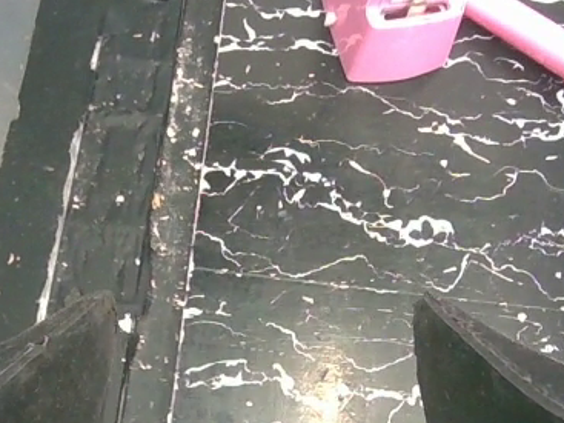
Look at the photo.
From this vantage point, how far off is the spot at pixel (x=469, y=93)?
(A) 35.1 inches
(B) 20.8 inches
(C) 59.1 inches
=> (B)
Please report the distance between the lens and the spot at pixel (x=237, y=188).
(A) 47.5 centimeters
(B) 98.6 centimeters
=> (A)
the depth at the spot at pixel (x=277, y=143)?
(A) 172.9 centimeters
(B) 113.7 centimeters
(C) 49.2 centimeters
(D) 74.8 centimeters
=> (C)
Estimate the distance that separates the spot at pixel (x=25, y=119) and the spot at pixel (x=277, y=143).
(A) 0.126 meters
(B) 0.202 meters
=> (B)
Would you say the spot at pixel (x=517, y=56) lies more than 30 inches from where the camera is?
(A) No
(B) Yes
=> (A)
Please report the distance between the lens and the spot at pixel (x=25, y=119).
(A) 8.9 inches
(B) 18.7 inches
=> (B)
